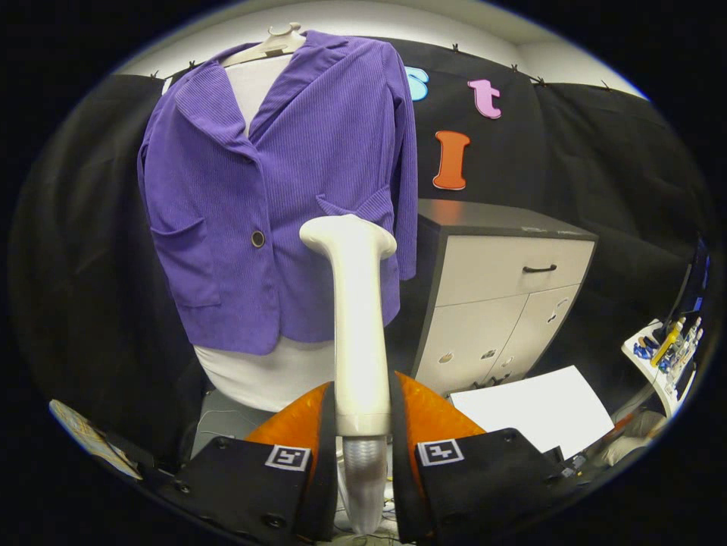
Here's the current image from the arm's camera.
Please estimate how far pixel (201, 367) lies from pixel (463, 158). Answer in metres. Answer in JSON.
Answer:
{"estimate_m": 1.916}
what depth is pixel (466, 314) at
Answer in metres. Answer in JSON.
Answer:
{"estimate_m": 0.487}
Which is at less depth: pixel (550, 364) or pixel (456, 268)? Answer in JSON.
Answer:
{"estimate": "pixel (456, 268)"}
How far into the scene is pixel (288, 136), counting from the camera? Answer in metres. Answer in JSON.
Answer:
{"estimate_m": 0.283}
